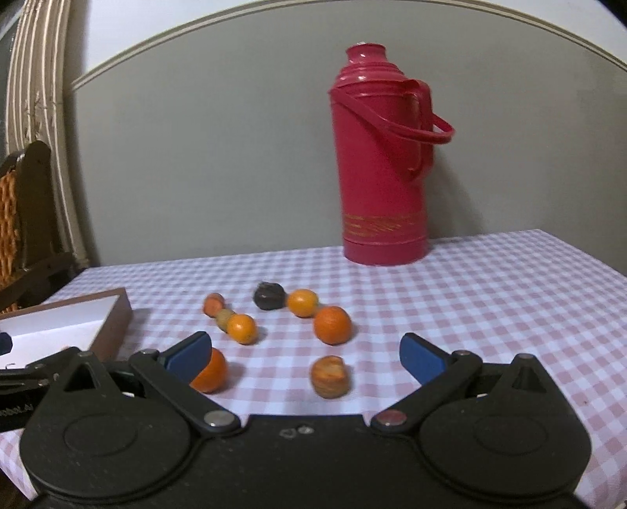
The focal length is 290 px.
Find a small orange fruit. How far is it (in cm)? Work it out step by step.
Position in the image: (332, 322)
Edges: (313, 325), (352, 325)
Span in the image = 352 - 313 = 39 px
Physical span ≈ 3.7 cm
Depth = focal length × physical span / span in the image = 290 × 3.7 / 39 = 27.5 cm
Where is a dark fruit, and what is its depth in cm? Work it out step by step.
Position in the image: (269, 297)
Edges: (268, 310), (270, 282)
Span in the image = √((270 - 268)² + (310 - 282)²) = 28 px
Physical span ≈ 3.4 cm
Depth = focal length × physical span / span in the image = 290 × 3.4 / 28 = 35.2 cm
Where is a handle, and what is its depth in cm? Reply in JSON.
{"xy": [419, 89], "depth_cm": 33.2}
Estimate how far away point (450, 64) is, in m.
0.437
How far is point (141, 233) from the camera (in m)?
0.647
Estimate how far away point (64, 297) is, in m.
0.465
